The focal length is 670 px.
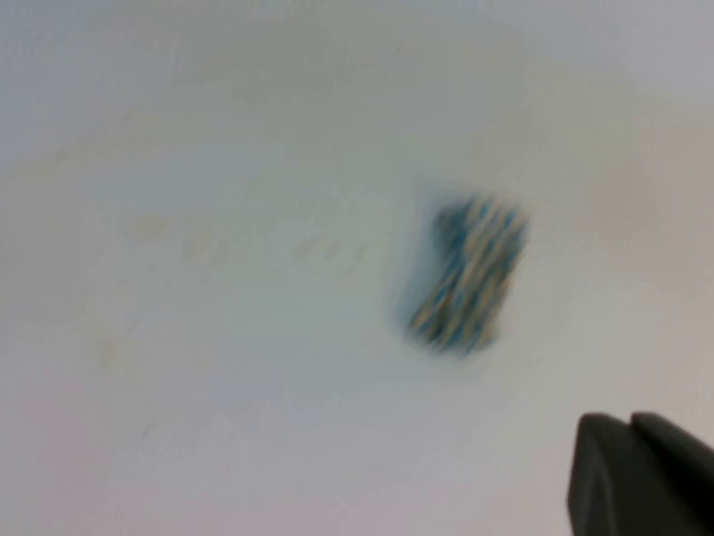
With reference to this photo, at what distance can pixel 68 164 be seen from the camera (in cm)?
50.8

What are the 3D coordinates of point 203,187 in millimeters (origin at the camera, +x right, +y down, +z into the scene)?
(-111, -68, 517)

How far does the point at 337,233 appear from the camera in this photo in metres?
0.529

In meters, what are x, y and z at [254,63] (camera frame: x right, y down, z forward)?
(-0.074, -0.170, 0.542)

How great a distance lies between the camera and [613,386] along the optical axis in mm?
520

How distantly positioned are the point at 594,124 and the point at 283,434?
0.362 m

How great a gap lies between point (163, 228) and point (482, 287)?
9.77 inches

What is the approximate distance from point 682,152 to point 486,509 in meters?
0.344

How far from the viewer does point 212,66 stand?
1.758 feet

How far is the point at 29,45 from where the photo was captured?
0.525m

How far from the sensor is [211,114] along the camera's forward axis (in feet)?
1.736

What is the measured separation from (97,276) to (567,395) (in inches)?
14.21

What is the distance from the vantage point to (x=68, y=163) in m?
0.508

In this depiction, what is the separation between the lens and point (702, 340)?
1.771 feet

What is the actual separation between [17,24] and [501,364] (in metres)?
0.461

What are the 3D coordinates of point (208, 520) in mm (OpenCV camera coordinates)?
(-94, 164, 455)

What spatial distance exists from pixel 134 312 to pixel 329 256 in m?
0.151

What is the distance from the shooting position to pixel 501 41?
571 mm
